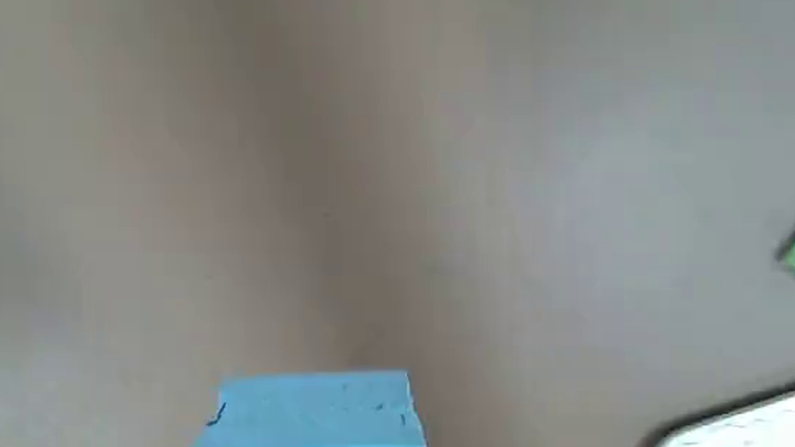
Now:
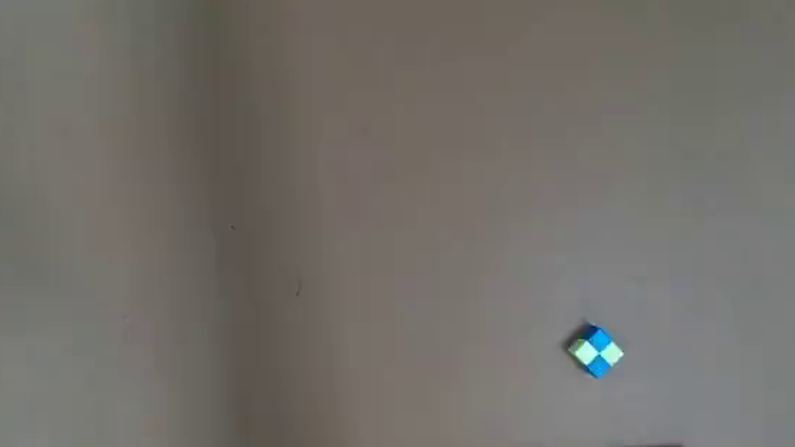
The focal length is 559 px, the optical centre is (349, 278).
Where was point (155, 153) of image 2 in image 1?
[182, 137]
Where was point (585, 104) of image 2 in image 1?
out of view
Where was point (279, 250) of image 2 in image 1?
[391, 230]
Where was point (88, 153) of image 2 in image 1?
[84, 162]
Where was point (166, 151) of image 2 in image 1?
[196, 131]
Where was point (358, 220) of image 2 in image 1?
[490, 161]
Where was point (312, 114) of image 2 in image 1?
[395, 21]
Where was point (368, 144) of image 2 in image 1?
[484, 47]
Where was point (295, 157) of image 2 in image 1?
[384, 92]
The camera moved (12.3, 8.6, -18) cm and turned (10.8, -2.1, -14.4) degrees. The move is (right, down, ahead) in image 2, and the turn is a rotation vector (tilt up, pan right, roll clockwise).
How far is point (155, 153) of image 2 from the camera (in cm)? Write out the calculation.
In image 1: (182, 137)
Lens distortion: small
With the camera's turn undone = (182, 137) rotated by (-10.8, 2.1, 14.4) degrees = (235, 212)
Disparity in x = 235 − 155 = 80 px
Pixels from centre = 235 − 349 = -114 px
Depth = (focal length × move right − pixels from centre × move ahead) ÷ disparity = (559 × 12.3 − (-114) × (-18)) ÷ 80 = (6875.7 − 2052) ÷ 80 = 4823.7 ÷ 80 = 60.3 cm
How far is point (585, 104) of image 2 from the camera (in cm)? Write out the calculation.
In image 1: out of view, so can't triangulate
Depth by eye ≈ 60.9 cm
